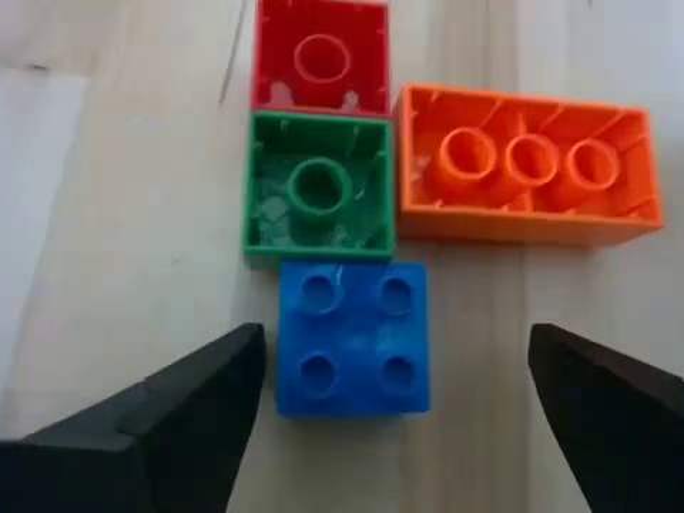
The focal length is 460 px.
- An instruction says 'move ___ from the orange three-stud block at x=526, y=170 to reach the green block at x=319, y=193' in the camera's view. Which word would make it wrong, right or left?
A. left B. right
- B. right
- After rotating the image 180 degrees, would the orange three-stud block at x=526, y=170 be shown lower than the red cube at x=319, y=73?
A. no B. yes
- A. no
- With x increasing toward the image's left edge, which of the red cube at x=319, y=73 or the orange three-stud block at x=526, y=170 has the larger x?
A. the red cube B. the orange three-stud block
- A. the red cube
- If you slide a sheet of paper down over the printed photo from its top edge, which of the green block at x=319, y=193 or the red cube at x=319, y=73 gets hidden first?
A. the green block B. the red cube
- B. the red cube
